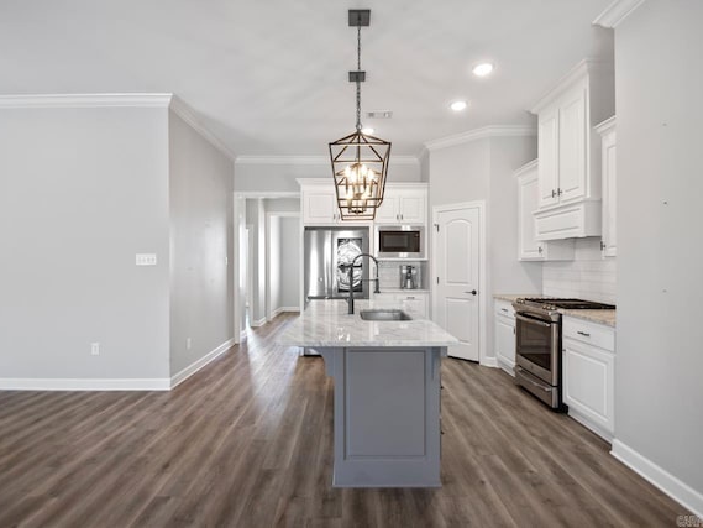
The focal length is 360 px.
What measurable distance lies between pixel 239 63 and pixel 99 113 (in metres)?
1.69

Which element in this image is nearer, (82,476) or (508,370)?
(82,476)

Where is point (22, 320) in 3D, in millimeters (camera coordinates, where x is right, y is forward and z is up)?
(-3251, 3464, -563)

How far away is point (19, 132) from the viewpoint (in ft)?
11.4

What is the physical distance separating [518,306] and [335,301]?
5.96 ft

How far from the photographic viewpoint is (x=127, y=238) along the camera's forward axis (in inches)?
137

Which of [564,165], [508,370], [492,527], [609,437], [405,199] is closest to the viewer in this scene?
[492,527]

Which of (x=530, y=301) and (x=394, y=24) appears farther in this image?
(x=530, y=301)

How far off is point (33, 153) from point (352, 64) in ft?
10.7

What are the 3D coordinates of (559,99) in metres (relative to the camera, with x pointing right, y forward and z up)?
(1.93, 3.37, 1.53)

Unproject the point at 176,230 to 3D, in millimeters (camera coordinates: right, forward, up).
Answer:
(-1808, 3643, 342)

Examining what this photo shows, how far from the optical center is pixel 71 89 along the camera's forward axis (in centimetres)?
331

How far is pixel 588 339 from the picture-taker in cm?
265

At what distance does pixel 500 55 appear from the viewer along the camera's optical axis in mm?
2849

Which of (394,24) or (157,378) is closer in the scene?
(394,24)

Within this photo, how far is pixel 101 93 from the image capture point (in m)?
3.39

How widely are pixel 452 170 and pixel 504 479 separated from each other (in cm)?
365

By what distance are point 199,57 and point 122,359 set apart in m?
2.87

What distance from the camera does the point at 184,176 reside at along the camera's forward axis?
3.86 metres

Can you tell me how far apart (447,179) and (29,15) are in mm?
4230

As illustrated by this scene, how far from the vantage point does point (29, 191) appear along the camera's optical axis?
3.47m

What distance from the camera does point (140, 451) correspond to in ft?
7.71

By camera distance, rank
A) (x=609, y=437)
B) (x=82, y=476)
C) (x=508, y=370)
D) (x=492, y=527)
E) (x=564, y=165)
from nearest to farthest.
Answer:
1. (x=492, y=527)
2. (x=82, y=476)
3. (x=609, y=437)
4. (x=564, y=165)
5. (x=508, y=370)
